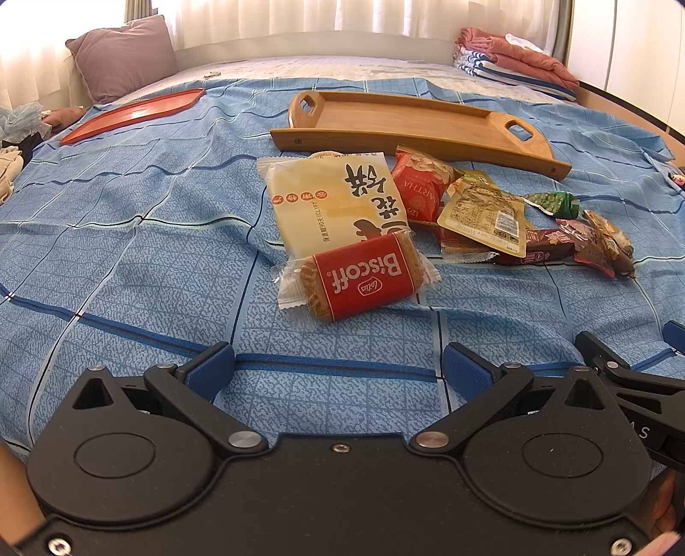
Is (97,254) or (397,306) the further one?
(97,254)

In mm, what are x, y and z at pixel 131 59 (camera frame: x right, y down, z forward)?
(-948, -949, 960)

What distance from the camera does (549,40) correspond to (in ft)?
3.937

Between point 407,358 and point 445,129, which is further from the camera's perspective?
point 445,129

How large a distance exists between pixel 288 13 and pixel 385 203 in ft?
5.434

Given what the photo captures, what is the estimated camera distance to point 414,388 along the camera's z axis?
13.8cm

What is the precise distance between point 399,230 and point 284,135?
21.3cm

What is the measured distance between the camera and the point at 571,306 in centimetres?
18.0

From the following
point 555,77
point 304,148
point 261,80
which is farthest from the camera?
point 555,77

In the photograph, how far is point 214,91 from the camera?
0.648 m

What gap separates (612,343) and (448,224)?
0.147 m

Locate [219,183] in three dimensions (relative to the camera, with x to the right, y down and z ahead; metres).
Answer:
(-0.116, -0.082, 0.280)

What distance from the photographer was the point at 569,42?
1.058m

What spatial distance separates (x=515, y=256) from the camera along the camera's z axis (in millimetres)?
190

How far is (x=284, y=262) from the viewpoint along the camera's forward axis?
19.2cm

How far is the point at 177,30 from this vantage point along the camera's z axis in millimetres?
1203

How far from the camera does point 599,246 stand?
0.643 feet

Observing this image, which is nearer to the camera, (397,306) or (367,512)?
(367,512)

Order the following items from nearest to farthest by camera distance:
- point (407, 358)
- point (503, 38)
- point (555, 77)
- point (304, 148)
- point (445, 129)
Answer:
point (407, 358) < point (304, 148) < point (445, 129) < point (555, 77) < point (503, 38)

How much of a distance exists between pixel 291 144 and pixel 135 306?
0.248m

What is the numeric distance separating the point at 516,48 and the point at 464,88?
1.850ft

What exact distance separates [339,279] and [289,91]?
58.5 centimetres

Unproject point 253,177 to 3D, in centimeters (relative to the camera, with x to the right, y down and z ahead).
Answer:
(-7.6, -7.9, 25.9)
